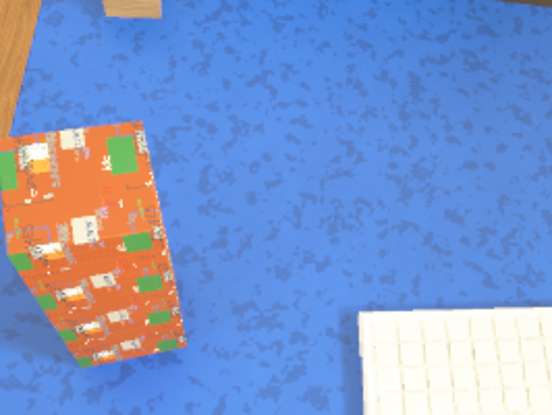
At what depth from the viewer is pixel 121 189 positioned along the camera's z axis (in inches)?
16.92

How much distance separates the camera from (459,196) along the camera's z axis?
0.66m

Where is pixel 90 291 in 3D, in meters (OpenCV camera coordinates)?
(-0.103, 0.048, 0.472)

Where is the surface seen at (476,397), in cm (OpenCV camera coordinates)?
(14.6, 14.0, 56.5)

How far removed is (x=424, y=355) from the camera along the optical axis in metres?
0.58

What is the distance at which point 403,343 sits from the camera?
0.59 m

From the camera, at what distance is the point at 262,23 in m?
0.74

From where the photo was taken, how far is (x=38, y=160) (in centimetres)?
43.6

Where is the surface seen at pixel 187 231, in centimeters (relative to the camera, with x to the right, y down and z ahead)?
(-6.7, 1.9, 63.9)

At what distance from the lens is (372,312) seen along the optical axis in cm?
59.9

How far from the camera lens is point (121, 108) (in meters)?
0.69

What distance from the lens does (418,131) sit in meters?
0.69
